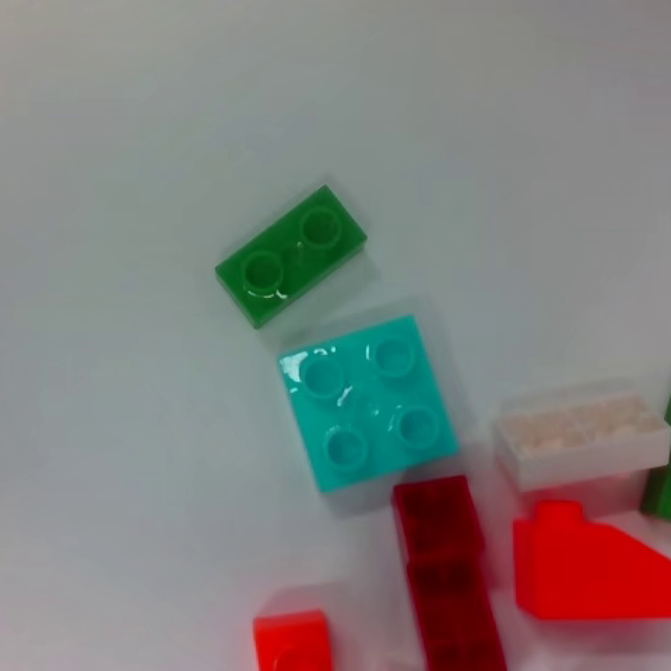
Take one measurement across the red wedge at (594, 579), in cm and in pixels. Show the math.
Physical size ~ 2.0 cm
Endpoints: (594, 522), (594, 619)
Apparent size = 619 - 522 = 97 px
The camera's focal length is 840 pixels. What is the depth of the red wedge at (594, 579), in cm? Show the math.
Depth = focal length * physical size / apparent size = 840 * 2.0 / 97 = 17.3 cm
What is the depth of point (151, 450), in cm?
19.1
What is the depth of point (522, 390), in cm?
19.0
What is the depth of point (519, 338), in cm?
19.1
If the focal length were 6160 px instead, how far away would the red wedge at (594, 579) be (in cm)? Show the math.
Depth = focal length * physical size / apparent size = 6160 * 2.0 / 97 = 127.0 cm
